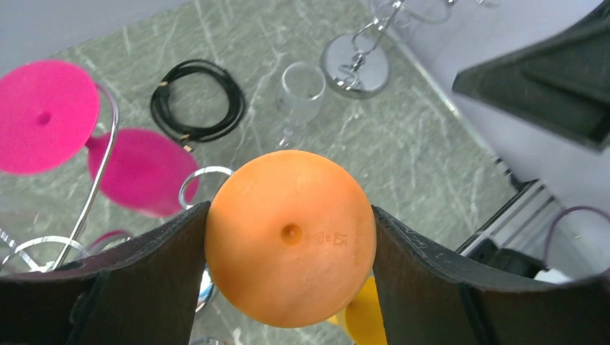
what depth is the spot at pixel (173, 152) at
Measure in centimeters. around 29.8cm
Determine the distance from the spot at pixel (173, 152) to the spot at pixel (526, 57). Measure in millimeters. around 283mm
